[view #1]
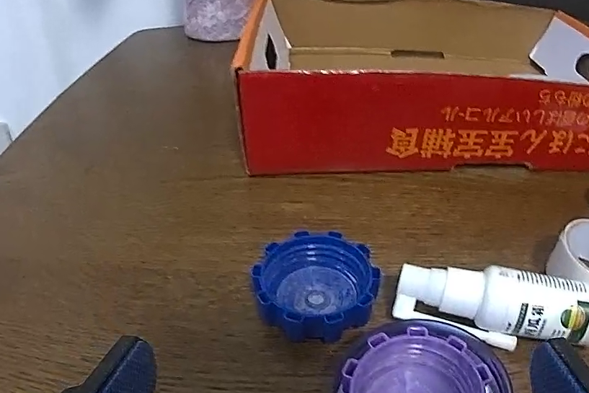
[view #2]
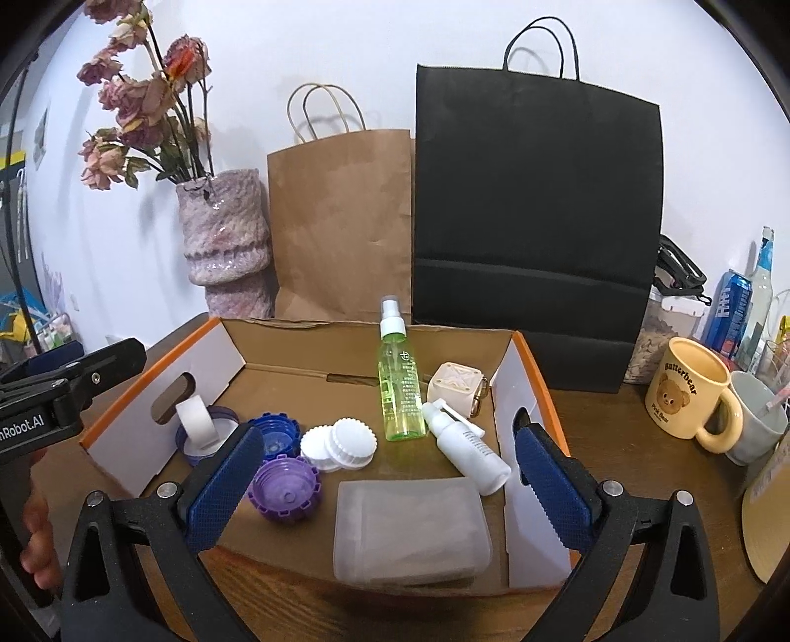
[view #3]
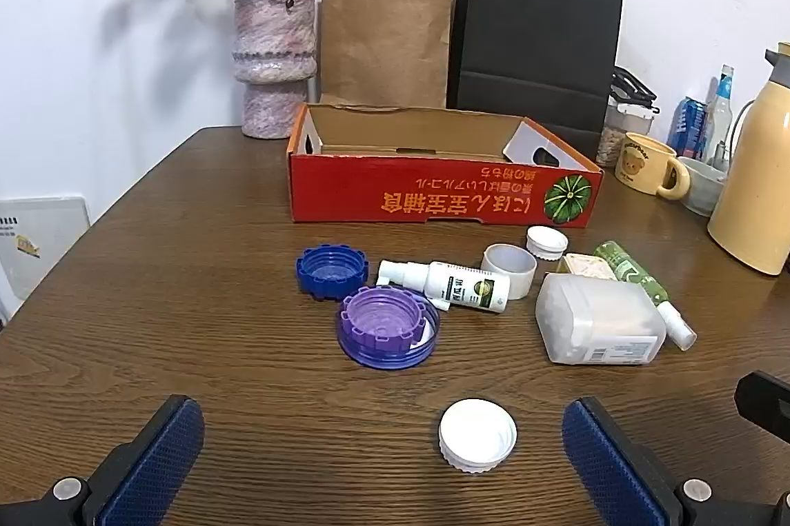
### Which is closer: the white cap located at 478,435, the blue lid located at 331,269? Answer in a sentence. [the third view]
The white cap is closest.

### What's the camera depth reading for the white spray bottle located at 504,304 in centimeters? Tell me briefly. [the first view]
Close to 16.9 cm.

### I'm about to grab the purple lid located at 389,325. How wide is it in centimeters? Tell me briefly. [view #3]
Roughly 5.2 cm.

